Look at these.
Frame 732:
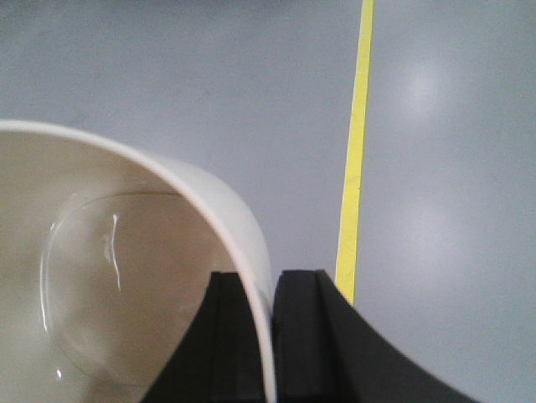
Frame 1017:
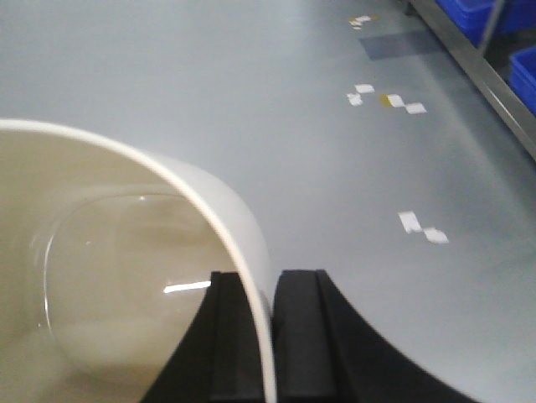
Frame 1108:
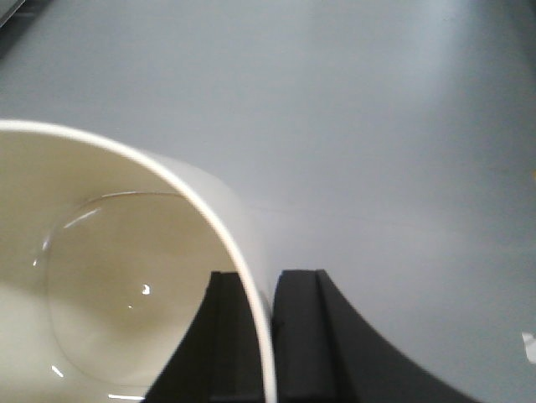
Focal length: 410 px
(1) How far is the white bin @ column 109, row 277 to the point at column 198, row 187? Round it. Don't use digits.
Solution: Nine centimetres
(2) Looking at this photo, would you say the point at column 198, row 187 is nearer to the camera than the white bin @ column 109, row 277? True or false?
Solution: True
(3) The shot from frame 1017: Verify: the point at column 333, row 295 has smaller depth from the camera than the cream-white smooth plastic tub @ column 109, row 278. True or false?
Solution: True
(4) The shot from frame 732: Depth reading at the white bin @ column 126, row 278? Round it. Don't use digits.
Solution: Nineteen centimetres
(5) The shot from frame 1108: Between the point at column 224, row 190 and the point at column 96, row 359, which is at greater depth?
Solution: The point at column 224, row 190
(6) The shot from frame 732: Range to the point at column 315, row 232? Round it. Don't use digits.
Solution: One hundred twenty-seven centimetres
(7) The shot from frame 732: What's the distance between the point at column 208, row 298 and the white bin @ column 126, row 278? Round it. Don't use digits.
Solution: Ten centimetres
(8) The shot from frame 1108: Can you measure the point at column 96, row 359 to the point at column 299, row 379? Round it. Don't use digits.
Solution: Twelve centimetres
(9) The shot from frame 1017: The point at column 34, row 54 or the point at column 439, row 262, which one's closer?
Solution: The point at column 439, row 262
